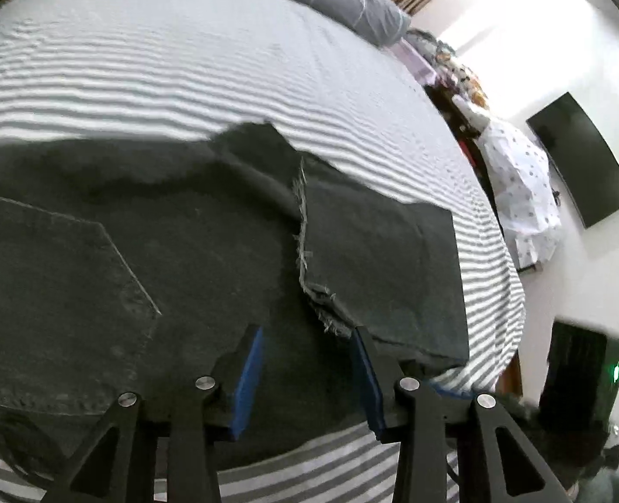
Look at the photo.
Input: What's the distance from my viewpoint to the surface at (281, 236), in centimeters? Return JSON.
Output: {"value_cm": 19.4}
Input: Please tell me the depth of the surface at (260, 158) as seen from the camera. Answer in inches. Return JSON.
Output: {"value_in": 8.2}
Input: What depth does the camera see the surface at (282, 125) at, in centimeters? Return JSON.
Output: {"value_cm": 24.9}
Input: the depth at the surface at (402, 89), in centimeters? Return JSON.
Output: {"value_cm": 65.6}
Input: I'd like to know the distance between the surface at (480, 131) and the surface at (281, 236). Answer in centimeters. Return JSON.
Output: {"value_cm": 180.3}
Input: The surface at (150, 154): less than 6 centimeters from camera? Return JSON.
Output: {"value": false}
